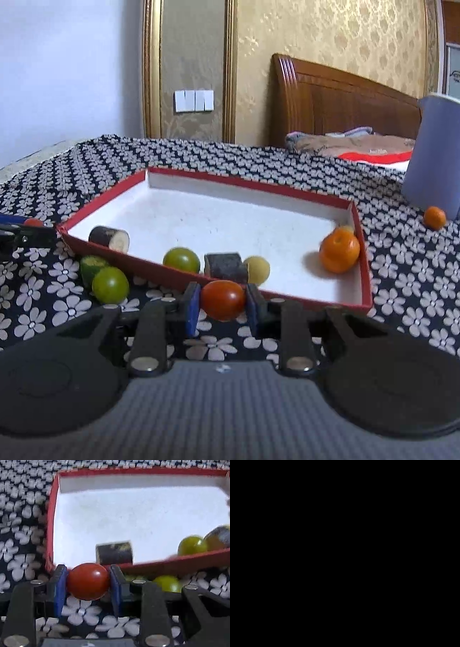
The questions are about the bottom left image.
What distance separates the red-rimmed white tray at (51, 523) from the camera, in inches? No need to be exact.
The camera is 10in from the red-rimmed white tray at (51, 523).

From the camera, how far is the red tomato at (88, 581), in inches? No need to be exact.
About 5in.

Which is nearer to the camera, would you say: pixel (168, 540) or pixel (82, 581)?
Pixel (82, 581), it seems.

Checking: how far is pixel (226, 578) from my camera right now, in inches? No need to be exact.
It's 10in away.

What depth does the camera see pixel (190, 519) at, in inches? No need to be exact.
13in.

